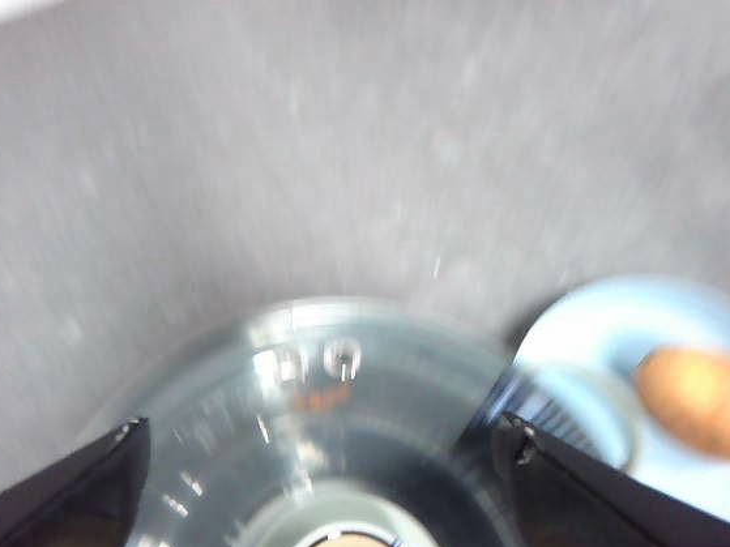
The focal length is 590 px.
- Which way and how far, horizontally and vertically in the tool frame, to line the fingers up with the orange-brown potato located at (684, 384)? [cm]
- Move the gripper 21.2 centimetres right and 9.0 centimetres down.
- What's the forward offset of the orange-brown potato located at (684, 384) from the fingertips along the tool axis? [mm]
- Around 199 millimetres forward.
